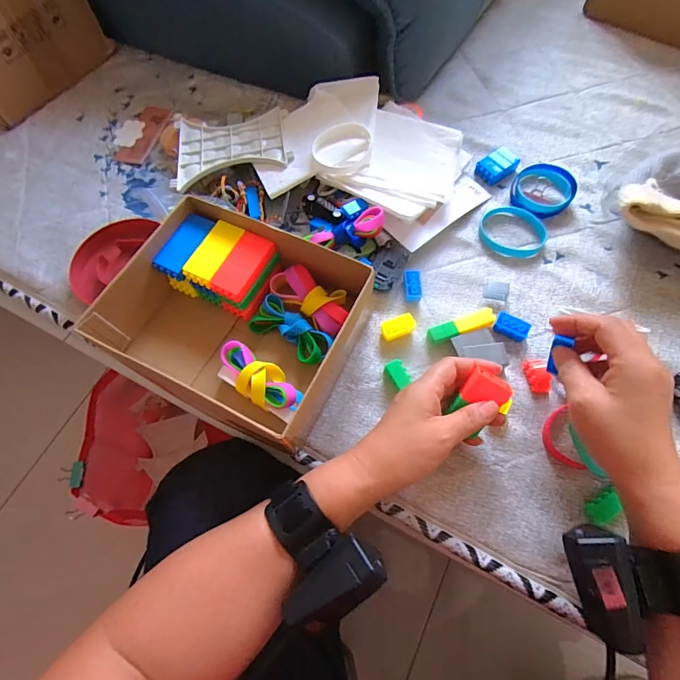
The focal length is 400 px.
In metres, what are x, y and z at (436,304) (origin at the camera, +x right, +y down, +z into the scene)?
(0.103, -0.038, 0.426)

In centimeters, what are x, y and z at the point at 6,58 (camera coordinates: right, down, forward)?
(-44.3, -37.3, 53.3)

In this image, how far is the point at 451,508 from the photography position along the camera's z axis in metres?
0.348

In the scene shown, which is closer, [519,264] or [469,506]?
[469,506]

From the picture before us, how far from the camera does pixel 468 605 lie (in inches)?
27.30

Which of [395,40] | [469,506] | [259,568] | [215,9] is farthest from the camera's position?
[215,9]

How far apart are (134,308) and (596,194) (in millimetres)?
533

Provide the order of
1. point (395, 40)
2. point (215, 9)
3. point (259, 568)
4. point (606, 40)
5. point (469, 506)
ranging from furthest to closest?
1. point (606, 40)
2. point (215, 9)
3. point (395, 40)
4. point (469, 506)
5. point (259, 568)

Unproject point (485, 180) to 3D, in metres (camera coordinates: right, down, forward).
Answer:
(0.179, -0.195, 0.492)

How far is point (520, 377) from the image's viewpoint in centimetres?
39.2

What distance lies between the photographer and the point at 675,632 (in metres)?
0.248

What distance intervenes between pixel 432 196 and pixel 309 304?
191 mm

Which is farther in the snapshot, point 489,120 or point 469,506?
point 489,120

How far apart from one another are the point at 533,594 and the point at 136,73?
2.763 feet

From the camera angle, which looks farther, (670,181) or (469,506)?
(670,181)

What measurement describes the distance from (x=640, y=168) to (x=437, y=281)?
249 mm

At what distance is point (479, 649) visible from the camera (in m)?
0.680

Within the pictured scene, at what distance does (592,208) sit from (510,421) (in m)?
0.285

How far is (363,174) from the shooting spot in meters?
0.451

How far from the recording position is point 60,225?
493 mm

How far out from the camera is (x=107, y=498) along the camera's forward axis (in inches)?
22.41

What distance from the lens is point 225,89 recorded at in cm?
59.0

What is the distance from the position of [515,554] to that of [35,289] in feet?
1.846
